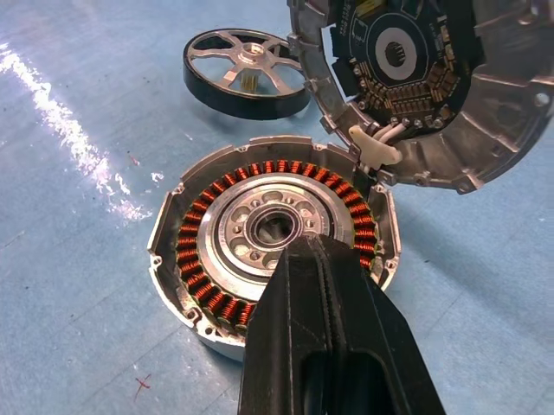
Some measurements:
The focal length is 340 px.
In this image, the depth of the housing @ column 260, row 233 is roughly 14.1 centimetres.
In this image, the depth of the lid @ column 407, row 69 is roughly 10.7 centimetres.
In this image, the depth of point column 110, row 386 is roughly 13.6 centimetres.
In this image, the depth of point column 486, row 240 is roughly 15.5 centimetres.
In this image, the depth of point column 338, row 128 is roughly 14.7 centimetres.
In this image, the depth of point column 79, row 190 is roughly 20.0 centimetres.
